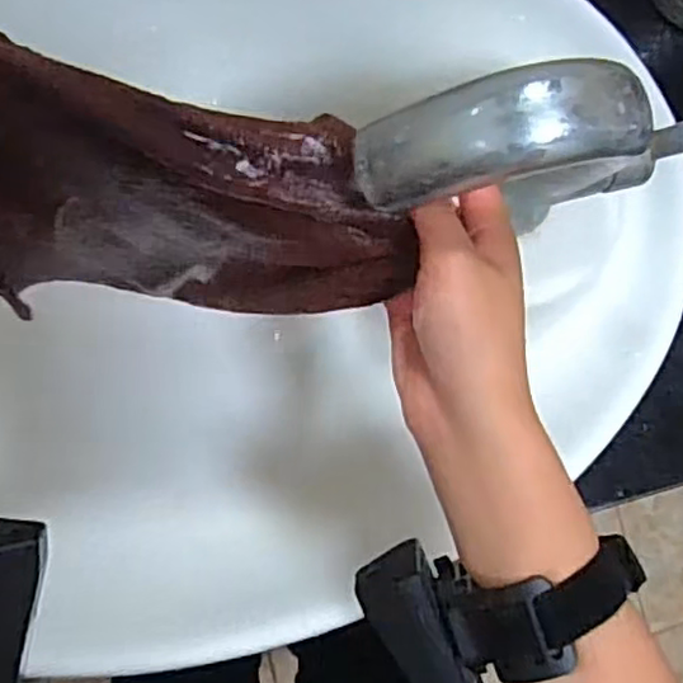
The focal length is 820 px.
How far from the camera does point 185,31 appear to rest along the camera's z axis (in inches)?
21.19

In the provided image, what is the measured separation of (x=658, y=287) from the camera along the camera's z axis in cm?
49.0

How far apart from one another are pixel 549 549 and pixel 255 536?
26.3 cm

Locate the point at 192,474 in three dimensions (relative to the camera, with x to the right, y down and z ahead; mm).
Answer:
(-93, 84, 558)

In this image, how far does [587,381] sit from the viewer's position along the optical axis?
49.5cm

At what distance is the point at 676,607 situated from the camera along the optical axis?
1.295m

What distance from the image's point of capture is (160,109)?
308 mm

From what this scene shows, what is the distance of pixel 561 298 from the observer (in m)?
0.496

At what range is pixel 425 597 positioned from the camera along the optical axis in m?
0.332

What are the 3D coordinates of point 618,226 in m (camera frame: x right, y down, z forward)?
(0.176, -0.073, 0.493)

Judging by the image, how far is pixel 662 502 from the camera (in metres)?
1.315

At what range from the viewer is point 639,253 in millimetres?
495

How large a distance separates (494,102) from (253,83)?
12.17 inches

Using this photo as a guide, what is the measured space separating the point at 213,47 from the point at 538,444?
0.373 metres

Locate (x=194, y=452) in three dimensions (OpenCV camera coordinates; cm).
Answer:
(-9.3, 7.1, 56.7)

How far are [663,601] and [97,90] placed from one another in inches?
50.51

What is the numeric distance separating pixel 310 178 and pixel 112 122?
0.252 ft

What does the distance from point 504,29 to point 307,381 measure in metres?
0.274
